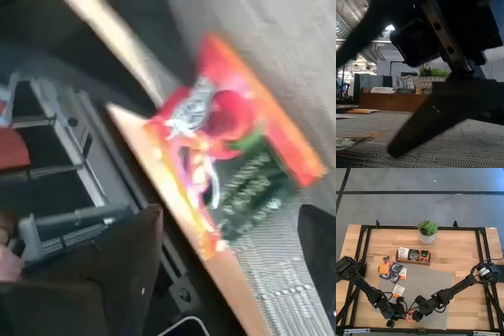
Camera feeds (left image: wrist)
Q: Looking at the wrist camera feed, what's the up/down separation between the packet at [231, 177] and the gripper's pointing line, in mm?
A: Around 9 mm up, I think.
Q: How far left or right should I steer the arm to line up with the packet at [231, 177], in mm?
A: Approximately 1 mm left.
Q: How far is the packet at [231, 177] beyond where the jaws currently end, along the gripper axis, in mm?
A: Something like 19 mm.
